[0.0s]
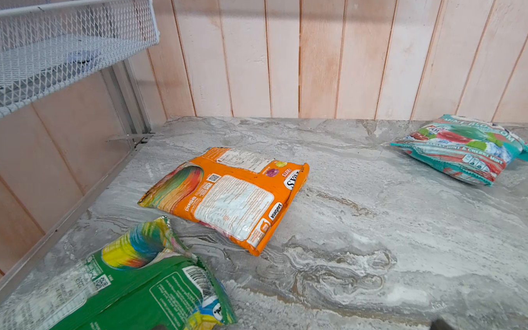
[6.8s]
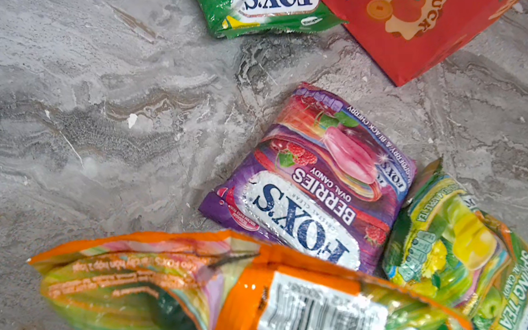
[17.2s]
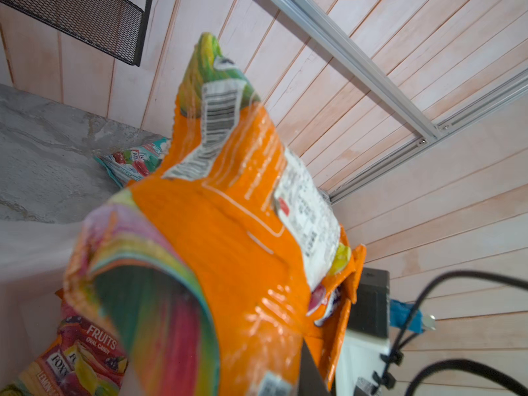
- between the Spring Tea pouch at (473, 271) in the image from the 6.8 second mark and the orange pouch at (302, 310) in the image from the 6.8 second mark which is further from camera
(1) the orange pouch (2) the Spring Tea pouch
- 2
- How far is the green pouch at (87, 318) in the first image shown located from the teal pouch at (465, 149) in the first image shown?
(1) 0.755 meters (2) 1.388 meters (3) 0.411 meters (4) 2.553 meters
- 3
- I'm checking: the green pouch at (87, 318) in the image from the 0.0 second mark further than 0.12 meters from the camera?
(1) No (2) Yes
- 2
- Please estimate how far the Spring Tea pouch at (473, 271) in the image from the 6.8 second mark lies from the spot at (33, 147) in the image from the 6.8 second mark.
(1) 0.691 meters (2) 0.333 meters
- 2
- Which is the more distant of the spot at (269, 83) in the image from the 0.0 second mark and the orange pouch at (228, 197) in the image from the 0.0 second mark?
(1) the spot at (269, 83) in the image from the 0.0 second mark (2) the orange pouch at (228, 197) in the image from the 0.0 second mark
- 1
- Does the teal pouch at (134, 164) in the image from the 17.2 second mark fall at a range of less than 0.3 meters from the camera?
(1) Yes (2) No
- 2
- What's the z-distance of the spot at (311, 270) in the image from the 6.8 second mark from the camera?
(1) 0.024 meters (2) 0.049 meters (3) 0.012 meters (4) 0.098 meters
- 4
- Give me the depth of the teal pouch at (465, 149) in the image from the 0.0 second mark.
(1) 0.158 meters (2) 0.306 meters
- 2
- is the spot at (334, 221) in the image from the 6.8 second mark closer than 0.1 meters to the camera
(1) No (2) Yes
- 1
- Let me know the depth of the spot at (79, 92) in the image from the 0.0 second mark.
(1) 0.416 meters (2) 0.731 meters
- 1
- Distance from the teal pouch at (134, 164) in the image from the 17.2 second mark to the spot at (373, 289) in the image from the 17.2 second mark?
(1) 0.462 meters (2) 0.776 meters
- 1
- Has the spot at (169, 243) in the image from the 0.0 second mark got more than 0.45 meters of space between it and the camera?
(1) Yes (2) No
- 2
